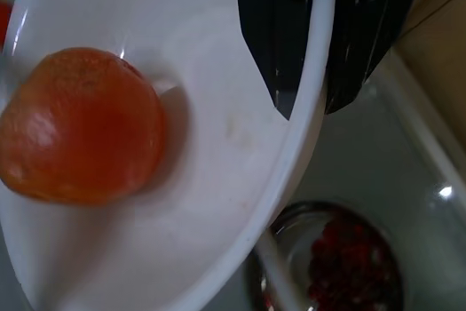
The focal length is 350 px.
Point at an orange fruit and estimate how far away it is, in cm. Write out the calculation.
Pixel: (78, 126)
Opposite edges: (73, 204), (88, 48)
Apparent span = √((88 − 73)² + (204 − 48)²) = 157 px
True span ≈ 5.9 cm
Depth = focal length × true span / apparent span = 350 × 5.9 / 157 = 13.2 cm
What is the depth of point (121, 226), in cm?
15.2
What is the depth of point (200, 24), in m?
0.147
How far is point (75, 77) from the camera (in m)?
0.126
